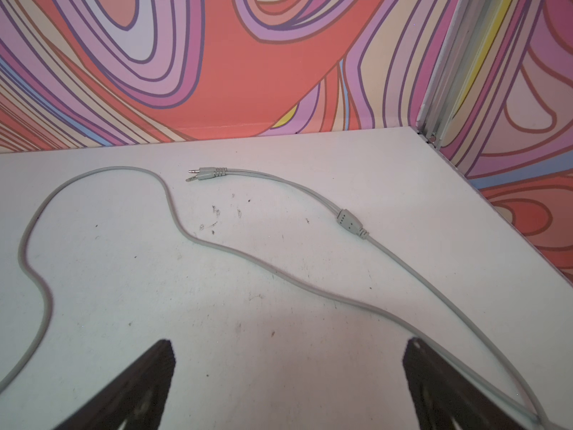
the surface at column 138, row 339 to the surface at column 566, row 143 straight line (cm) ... 42.8
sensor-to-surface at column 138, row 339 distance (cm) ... 17.5
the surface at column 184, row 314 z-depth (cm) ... 18.7
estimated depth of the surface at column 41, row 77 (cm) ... 34.3
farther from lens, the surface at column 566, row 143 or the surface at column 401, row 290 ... surface at column 566, row 143
